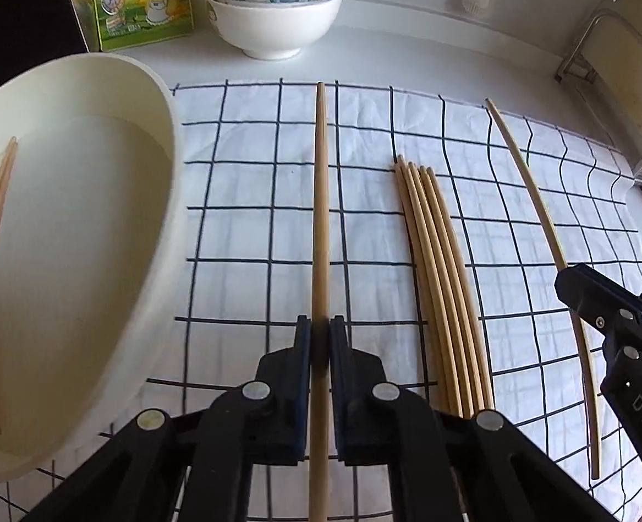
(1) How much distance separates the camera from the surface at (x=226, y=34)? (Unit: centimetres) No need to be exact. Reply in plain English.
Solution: Along the camera's viewing axis, the surface at (x=226, y=34) is 25 cm out.
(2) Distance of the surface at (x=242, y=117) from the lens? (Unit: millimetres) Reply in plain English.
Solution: The surface at (x=242, y=117) lies at roughly 245 mm from the camera.
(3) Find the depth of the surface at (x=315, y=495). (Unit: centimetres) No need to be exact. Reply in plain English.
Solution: The surface at (x=315, y=495) has a depth from the camera of 11 cm.
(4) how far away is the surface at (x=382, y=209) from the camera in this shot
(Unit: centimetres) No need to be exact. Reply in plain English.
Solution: The estimated depth of the surface at (x=382, y=209) from the camera is 23 cm.
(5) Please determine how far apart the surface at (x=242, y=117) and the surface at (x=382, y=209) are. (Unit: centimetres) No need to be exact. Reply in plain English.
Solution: distance from the surface at (x=242, y=117) to the surface at (x=382, y=209) is roughly 13 cm
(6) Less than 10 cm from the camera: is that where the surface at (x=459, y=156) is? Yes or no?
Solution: no
